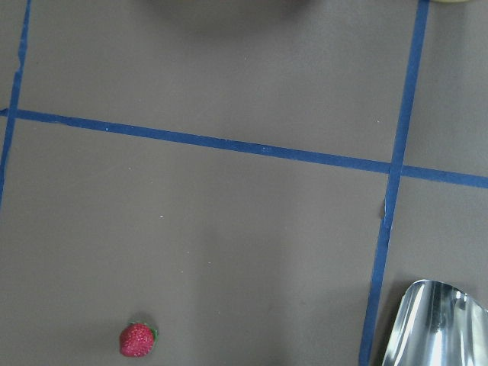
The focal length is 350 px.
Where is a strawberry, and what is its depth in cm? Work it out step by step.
Position in the image: (138, 338)
Endpoints: (120, 340), (155, 340)
Apparent size = 155 - 120 = 35 px
Real size: about 3.3 cm
Depth = focal length * real size / apparent size = 350 * 3.3 / 35 = 33.0 cm
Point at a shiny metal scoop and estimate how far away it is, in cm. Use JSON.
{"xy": [441, 323], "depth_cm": 31.1}
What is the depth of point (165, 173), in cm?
35.5
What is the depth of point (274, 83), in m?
0.342
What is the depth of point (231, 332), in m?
0.343
